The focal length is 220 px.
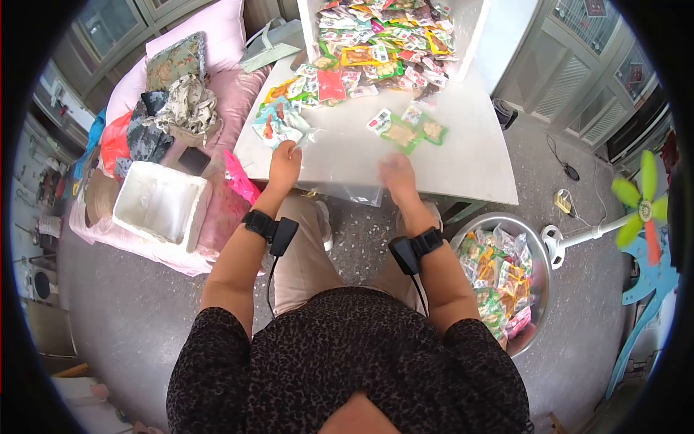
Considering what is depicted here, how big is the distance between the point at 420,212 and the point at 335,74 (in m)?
0.473

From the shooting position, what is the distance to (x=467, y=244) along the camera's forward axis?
79.2cm

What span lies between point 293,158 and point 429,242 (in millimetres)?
291

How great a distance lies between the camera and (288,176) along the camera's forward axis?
1.294ft

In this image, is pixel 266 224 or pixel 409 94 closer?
pixel 266 224

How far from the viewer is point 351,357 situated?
0.212 metres

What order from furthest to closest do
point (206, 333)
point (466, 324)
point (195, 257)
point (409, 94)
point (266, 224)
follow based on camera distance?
point (409, 94), point (195, 257), point (266, 224), point (466, 324), point (206, 333)

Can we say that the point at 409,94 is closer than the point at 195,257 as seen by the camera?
No

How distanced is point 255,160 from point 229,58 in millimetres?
622

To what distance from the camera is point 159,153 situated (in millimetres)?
582

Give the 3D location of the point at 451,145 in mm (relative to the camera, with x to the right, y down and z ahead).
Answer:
(280, -195, 532)

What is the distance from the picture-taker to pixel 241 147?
1.773 feet

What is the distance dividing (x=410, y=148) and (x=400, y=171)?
148mm

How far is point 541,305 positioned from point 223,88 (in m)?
1.729

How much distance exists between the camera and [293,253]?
0.489 metres

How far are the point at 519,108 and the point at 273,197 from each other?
1.475m

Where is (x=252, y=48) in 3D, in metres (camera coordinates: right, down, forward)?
(-0.440, -0.773, 0.720)

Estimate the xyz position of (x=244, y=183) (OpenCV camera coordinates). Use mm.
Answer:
(-265, -85, 513)

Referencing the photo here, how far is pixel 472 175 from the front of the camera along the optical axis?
1.643 feet

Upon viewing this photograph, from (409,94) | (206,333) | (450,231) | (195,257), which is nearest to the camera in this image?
(206,333)

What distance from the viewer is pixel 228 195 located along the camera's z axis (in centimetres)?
61.8

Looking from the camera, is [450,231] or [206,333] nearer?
[206,333]

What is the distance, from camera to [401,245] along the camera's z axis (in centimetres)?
36.4
